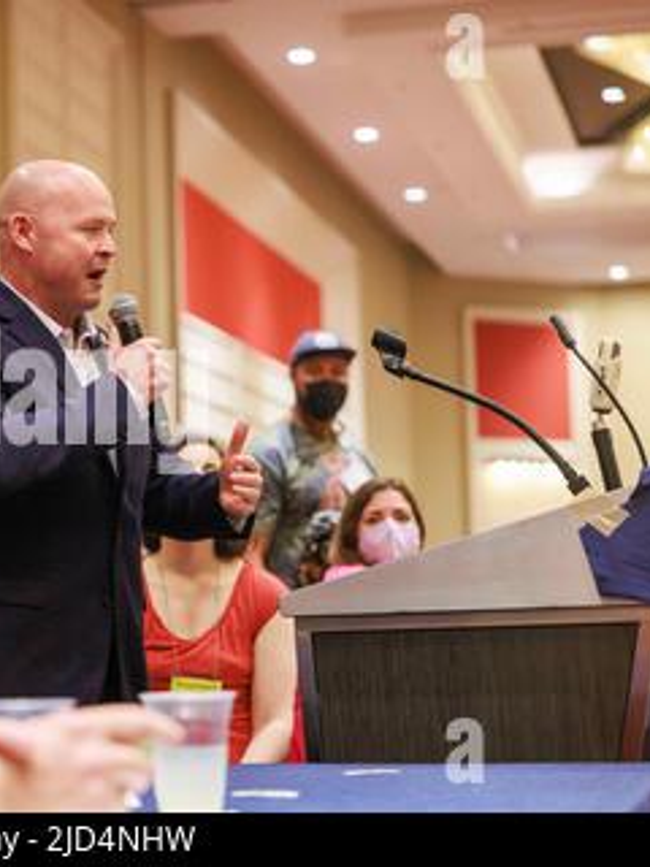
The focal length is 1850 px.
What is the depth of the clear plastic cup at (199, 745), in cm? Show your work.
Opposite edges: (187, 691), (187, 812)
Actual size parallel to the image plane ≈ 8.8 cm
Size in the image = 812 - 691 = 121 px
Depth = focal length × actual size / size in the image = 1850 × 8.8 / 121 = 134.5 cm
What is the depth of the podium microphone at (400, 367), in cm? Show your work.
Opposite edges: (370, 338), (591, 486)
Actual size parallel to the image plane ≈ 39.3 cm
Size in the image = √((591 - 370)² + (486 - 338)²) = 266 px
Depth = focal length × actual size / size in the image = 1850 × 39.3 / 266 = 273.3 cm
